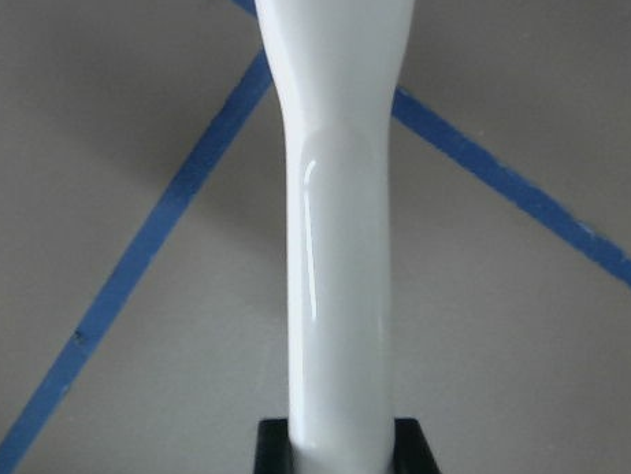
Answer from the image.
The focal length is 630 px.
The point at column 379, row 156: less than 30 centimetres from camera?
yes
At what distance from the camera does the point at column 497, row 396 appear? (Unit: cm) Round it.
24 centimetres
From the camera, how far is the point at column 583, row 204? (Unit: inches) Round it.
9 inches
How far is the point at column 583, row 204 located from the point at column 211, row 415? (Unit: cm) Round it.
16 centimetres
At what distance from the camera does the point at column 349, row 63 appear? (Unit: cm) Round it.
14 centimetres
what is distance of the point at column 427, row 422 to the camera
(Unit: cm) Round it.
24 centimetres
